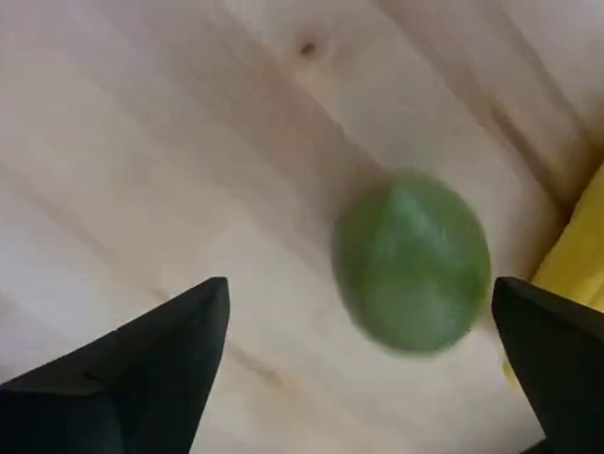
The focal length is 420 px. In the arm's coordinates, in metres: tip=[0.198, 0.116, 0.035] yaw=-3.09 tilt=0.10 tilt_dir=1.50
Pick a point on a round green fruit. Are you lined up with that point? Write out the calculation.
Round green fruit: at (411, 263)
Spot straight below the gripper: (364, 236)
Gap right in the image ~ 0.016 m
Gap up in the image ~ -0.007 m
Image right, in the arm's axes = (cos(yaw), sin(yaw)) = (cos(-3.09), sin(-3.09)) = (-0.999, -0.052)
Image up, in the arm's axes = (-sin(yaw), cos(yaw)) = (0.052, -0.999)
Move = gap right * image right + gap up * image up = 0.016 * (-0.999, -0.052) + (-0.007) * (0.052, -0.999) = (-0.016, 0.006) m
New position = tip + move = (0.198, 0.116) + (-0.016, 0.006) = (0.182, 0.122) m
Length of the move = sqrt((-0.016)**2 + 0.006**2) = 0.017 m
Lined up (within 0.02 m)? 0.017 < 0.02, so yes
